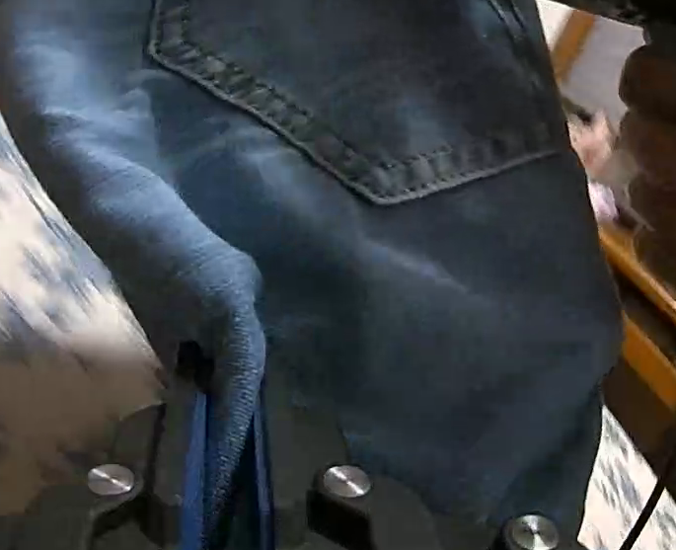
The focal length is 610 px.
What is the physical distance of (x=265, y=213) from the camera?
0.145 m

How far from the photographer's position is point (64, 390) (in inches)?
9.55

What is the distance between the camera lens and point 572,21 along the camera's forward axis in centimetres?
197.1

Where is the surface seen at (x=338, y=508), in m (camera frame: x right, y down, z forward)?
(0.001, 0.030, 0.076)

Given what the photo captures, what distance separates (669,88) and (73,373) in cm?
25.8

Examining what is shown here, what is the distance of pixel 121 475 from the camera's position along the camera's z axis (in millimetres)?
77

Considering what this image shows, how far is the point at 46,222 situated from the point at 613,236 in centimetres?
155.0

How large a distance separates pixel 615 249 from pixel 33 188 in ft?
4.735

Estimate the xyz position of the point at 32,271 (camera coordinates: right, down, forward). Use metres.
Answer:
(-0.155, 0.000, 0.287)

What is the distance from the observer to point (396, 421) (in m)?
0.141

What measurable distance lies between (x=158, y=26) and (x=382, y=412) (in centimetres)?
12.1

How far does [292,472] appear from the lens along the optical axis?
0.085 m

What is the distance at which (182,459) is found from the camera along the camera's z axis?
0.082m

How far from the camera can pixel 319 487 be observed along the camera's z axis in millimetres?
79

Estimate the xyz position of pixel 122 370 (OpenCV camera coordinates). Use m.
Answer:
(-0.099, 0.046, 0.273)

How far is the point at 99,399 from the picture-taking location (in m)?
0.250
